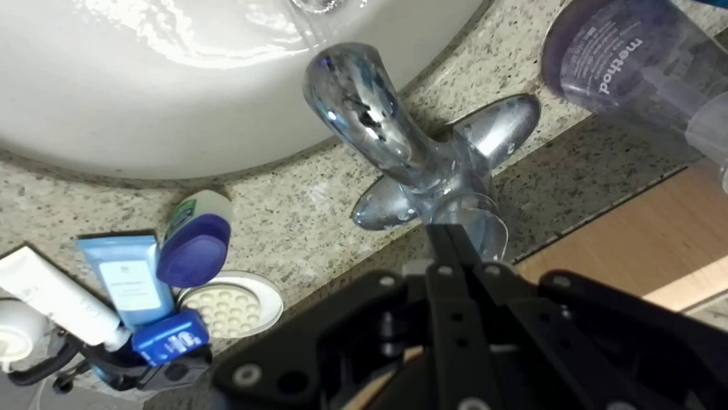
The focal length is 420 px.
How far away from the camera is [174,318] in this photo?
340 millimetres

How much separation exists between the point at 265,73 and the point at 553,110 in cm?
20.7

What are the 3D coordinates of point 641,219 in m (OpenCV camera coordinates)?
(0.164, 0.008, 0.249)

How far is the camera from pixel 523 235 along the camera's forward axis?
0.291m

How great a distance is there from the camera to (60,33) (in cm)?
25.7

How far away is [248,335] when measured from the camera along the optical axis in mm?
397

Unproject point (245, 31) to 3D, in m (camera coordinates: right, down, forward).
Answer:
(-0.082, -0.117, 0.279)

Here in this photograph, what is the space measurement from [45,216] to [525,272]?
32.6 cm

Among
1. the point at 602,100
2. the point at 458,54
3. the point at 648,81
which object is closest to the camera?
the point at 648,81

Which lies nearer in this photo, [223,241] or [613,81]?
[613,81]

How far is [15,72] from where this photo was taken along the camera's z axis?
0.251 meters

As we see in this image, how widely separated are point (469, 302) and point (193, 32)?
0.264 metres

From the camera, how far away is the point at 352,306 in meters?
0.108

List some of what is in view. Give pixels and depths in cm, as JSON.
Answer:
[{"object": "chrome tap", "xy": [421, 154], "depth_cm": 21.6}, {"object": "pump bottle", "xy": [603, 57], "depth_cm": 23.3}, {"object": "small jar", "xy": [193, 251], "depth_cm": 25.5}]

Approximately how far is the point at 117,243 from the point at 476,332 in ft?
0.956

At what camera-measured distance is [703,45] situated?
209 mm

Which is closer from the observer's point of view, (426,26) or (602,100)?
(602,100)

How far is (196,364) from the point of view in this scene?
386mm
